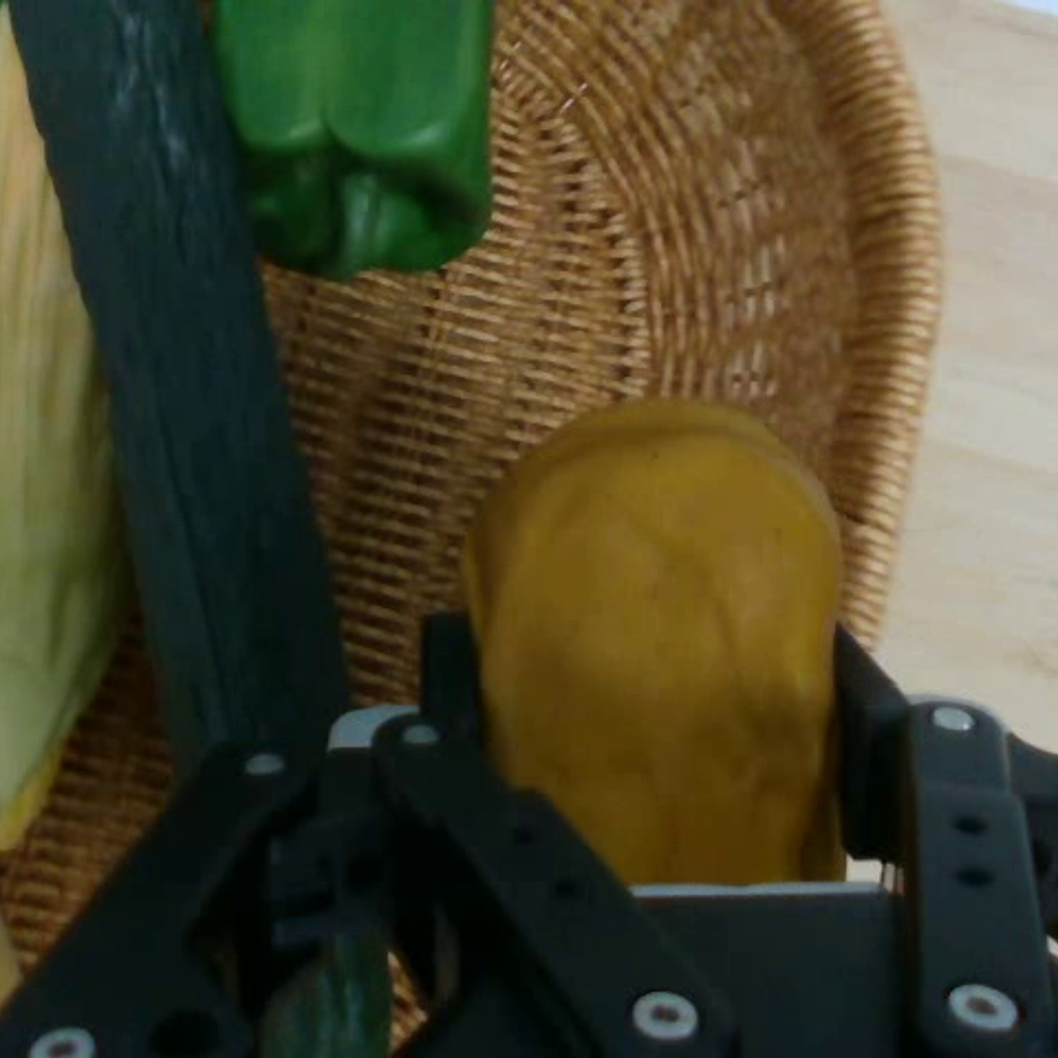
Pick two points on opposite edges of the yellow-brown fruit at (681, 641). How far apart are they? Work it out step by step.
Actual size ≈ 4.4 cm
Edge pixels: (477, 641), (834, 641)
Apparent size = 834 - 477 = 357 px
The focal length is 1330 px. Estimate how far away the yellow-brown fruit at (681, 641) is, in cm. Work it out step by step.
Depth = focal length · actual size / apparent size = 1330 · 4.4 / 357 = 16.4 cm
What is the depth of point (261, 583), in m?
0.256
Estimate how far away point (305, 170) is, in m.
0.274
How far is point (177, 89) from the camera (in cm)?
24.9
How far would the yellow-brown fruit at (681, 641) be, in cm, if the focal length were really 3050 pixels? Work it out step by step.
Depth = focal length · actual size / apparent size = 3050 · 4.4 / 357 = 37.6 cm
